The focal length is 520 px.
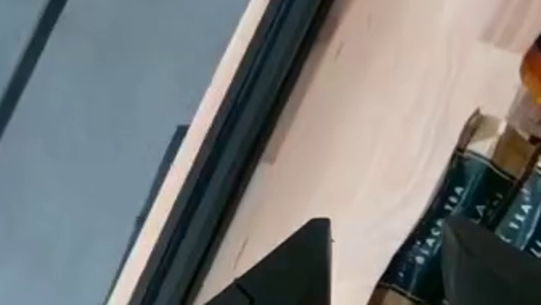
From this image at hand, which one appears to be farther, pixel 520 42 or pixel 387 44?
pixel 387 44

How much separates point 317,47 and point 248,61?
0.033 m

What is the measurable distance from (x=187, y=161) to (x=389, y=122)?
0.093 metres

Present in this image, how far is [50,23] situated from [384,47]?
167.3 centimetres

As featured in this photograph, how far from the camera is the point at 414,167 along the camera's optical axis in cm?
20.9

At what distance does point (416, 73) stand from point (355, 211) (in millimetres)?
64

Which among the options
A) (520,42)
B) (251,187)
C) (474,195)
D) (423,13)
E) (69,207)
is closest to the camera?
(474,195)

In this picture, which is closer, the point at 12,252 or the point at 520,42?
the point at 520,42

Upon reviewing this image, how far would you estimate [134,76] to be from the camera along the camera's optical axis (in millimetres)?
1494

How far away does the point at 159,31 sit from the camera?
58.31 inches

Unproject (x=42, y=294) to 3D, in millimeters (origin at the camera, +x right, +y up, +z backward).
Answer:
(-609, -385, -1499)

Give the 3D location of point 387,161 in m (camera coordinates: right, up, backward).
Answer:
(0.050, -0.004, -0.215)

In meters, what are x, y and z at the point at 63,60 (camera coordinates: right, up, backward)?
(-0.606, 0.274, -1.639)

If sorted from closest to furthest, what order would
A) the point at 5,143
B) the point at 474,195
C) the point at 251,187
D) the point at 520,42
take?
the point at 474,195
the point at 520,42
the point at 251,187
the point at 5,143

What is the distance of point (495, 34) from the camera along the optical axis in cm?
20.3

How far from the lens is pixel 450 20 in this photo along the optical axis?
0.214m

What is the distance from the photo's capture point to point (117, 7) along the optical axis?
157.5 centimetres

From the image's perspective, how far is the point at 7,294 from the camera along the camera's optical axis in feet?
5.118

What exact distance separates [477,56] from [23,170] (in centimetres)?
163.2

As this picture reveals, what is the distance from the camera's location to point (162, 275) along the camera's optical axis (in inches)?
9.33

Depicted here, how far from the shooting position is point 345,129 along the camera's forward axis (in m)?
0.227

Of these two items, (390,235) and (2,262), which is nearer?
(390,235)

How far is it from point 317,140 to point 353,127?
0.059 ft
